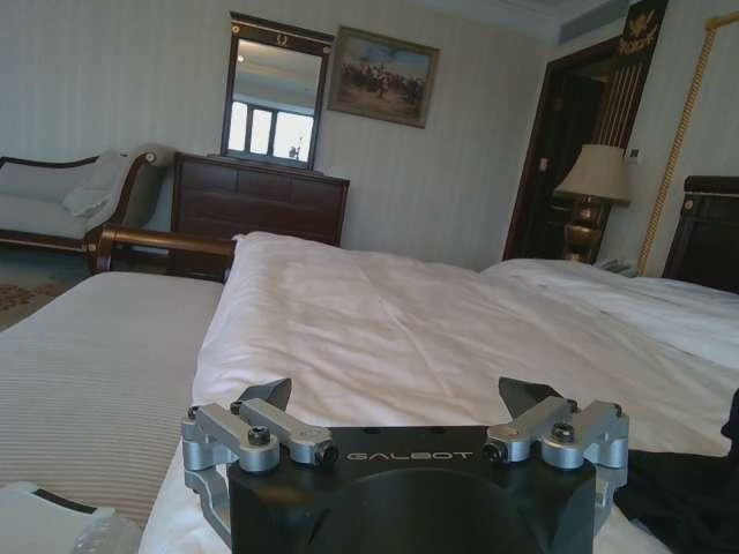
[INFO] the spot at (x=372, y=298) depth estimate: 1.0 meters.
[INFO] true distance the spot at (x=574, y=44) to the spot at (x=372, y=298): 3.4 meters.
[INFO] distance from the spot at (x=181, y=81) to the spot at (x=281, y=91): 0.7 meters.
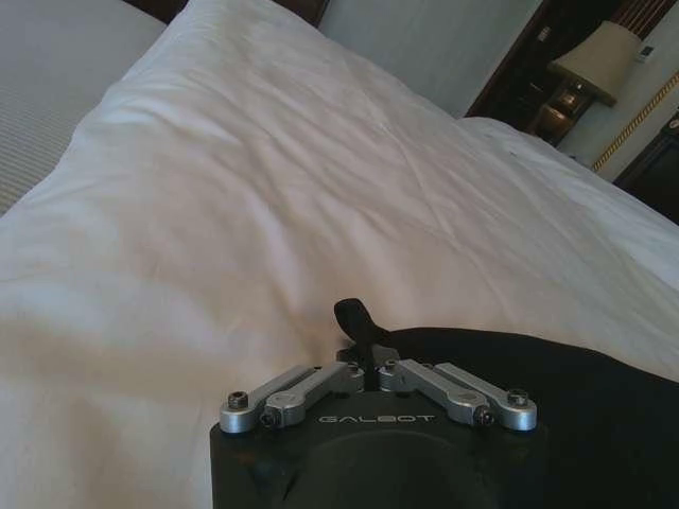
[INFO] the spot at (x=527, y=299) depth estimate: 0.4 meters.
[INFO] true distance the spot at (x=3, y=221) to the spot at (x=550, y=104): 2.8 meters.
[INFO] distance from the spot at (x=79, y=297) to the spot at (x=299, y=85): 0.5 meters.
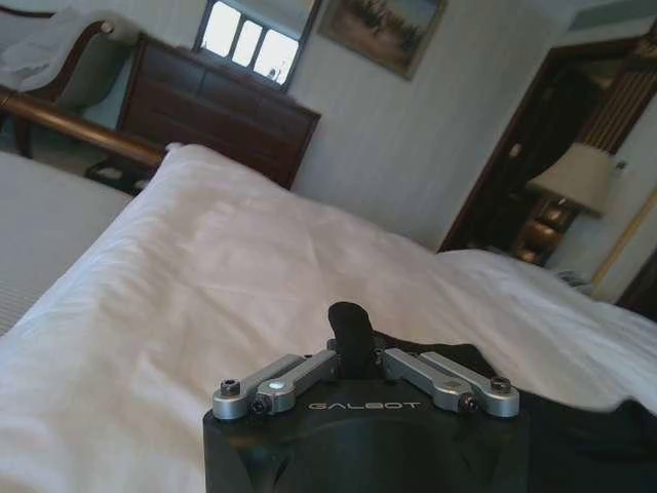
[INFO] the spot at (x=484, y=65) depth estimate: 3.2 meters.
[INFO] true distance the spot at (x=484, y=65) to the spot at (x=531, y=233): 1.6 meters.
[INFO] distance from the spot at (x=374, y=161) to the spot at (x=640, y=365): 2.6 meters.
